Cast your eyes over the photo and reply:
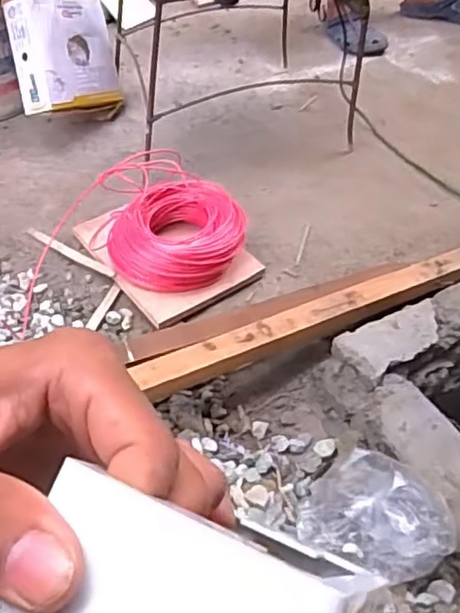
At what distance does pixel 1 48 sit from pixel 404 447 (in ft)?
3.971

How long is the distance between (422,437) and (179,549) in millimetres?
743

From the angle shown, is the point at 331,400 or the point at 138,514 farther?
the point at 331,400

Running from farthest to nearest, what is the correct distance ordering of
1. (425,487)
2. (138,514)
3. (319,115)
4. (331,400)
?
(319,115) > (331,400) > (425,487) > (138,514)

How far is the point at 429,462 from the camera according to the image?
0.822 meters

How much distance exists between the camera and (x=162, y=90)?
1.590m

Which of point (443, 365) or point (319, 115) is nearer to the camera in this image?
point (443, 365)

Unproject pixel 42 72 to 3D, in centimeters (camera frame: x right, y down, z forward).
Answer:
(-41.3, -51.8, 129.1)

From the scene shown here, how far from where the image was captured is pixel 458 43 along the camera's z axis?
5.542 ft

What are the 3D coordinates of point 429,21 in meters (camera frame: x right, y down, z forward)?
(0.575, -0.825, 1.769)

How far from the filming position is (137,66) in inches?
66.55

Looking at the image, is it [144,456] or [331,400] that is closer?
[144,456]

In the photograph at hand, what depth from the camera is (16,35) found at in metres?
1.259

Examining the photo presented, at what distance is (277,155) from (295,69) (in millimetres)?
396

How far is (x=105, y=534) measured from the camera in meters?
0.156

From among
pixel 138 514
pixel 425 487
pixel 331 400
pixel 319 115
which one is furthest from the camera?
pixel 319 115

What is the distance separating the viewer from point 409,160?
4.381 feet

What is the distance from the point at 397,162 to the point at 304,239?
1.050 feet

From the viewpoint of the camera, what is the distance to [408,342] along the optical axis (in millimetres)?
924

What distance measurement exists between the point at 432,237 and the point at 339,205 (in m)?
0.181

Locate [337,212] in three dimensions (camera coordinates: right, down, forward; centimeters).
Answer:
(20.9, -19.1, 124.1)

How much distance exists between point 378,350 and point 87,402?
2.543 feet

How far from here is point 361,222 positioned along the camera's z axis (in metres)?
1.214
